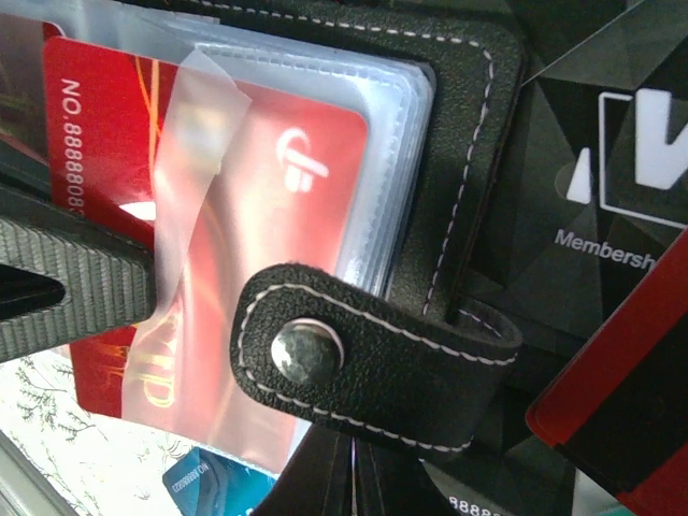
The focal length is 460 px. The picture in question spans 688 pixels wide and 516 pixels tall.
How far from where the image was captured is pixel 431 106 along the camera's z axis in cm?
6.9

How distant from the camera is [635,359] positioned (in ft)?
0.206

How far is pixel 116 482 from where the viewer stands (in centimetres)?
18.4

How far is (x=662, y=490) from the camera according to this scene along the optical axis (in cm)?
6.5

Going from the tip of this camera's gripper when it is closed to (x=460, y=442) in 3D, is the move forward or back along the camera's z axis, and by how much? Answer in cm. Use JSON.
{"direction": "back", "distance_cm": 3.1}

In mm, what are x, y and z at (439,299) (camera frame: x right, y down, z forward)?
(16, 7, 76)

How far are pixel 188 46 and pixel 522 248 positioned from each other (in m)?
0.069

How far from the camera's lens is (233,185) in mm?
81

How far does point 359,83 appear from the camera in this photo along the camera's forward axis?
0.231 ft

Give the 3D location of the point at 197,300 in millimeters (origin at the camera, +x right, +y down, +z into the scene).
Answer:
(-29, 8, 92)

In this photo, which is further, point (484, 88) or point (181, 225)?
point (181, 225)

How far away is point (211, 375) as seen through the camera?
0.099m

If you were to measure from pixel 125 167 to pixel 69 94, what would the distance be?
0.015 meters

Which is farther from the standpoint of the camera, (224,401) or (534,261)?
(224,401)

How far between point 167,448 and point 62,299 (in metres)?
0.088

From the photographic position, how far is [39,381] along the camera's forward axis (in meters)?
0.201

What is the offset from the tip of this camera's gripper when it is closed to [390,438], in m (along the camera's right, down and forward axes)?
(0.003, -0.010, -0.032)

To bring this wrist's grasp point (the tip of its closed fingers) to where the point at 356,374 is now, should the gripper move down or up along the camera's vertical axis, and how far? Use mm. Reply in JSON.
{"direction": "up", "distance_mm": 20}

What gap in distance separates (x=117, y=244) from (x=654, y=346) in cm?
8.7

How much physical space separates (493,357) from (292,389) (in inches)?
1.06

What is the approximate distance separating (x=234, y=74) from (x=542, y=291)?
6.2 centimetres

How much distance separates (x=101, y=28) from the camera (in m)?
0.097

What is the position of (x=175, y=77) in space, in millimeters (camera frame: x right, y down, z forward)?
(-28, -30, 77)

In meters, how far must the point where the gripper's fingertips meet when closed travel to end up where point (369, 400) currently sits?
0.037
